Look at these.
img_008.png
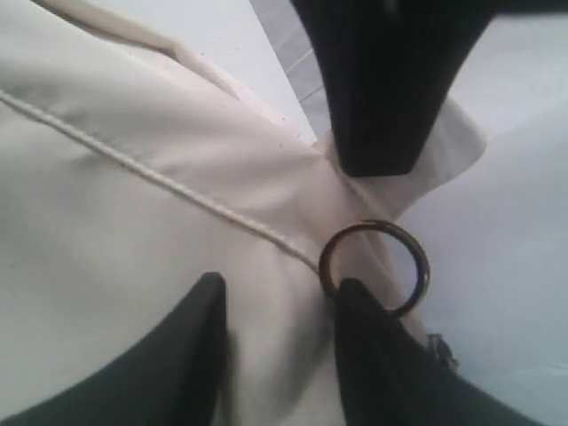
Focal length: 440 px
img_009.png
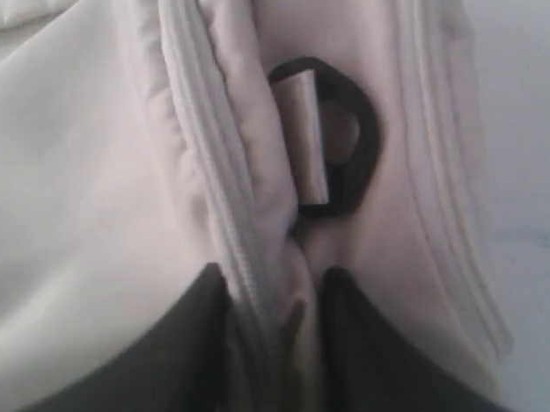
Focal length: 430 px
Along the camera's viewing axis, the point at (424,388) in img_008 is 70 mm out.
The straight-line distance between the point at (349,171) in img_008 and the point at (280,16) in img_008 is 522 mm.
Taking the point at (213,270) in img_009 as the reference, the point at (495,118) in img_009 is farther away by 142 mm.
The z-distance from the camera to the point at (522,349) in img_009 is 233 mm.
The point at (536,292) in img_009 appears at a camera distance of 235 mm.
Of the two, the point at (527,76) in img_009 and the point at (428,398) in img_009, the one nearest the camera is the point at (428,398) in img_009.
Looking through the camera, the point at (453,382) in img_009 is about 71 mm away.
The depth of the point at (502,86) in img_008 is 436 mm.
